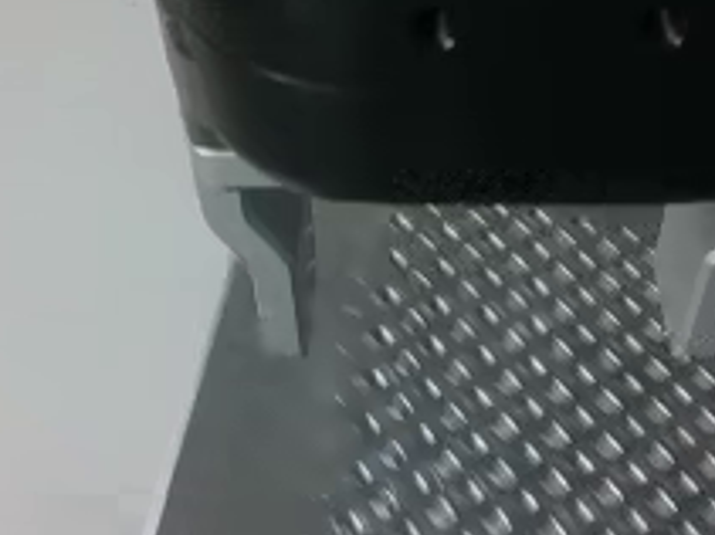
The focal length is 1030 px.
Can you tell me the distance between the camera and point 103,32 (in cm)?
53.6

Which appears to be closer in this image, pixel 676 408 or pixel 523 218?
pixel 676 408

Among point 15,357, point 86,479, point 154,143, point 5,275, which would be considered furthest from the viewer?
point 154,143

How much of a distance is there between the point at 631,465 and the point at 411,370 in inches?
3.51

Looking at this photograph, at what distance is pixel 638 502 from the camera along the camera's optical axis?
0.37 metres

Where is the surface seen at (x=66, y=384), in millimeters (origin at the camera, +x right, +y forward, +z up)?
(-105, 378, -42)

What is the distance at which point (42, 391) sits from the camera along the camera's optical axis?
1.228 feet

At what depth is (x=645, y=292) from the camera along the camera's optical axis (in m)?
0.43

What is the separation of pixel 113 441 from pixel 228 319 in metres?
0.06

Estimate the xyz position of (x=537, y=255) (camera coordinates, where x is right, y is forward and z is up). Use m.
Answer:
(0.076, 0.433, 0.005)

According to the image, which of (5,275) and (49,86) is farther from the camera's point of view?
(49,86)

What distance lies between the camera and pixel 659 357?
410 millimetres

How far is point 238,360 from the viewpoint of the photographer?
1.240 ft

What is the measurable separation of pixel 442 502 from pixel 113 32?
313 millimetres

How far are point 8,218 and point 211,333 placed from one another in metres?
0.12

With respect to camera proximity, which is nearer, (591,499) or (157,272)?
(591,499)

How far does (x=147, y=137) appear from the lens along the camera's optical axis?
495 millimetres

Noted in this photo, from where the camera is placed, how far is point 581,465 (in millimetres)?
375

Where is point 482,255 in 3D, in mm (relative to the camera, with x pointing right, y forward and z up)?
(52, 428, 5)

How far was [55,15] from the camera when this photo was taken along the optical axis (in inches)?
21.16

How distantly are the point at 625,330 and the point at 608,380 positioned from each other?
0.089ft

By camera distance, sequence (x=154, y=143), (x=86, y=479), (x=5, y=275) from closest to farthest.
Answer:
(x=86, y=479), (x=5, y=275), (x=154, y=143)

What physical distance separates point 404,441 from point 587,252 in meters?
0.13
